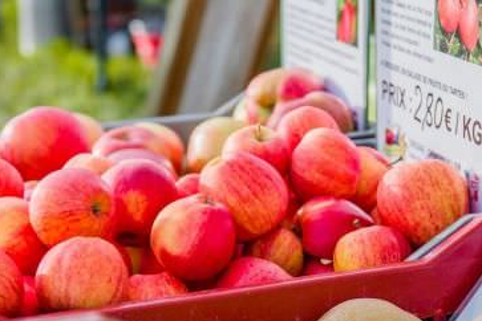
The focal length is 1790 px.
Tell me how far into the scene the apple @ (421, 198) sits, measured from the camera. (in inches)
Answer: It's about 53.8 inches away.
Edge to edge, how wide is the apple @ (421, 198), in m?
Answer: Roughly 0.071 meters.
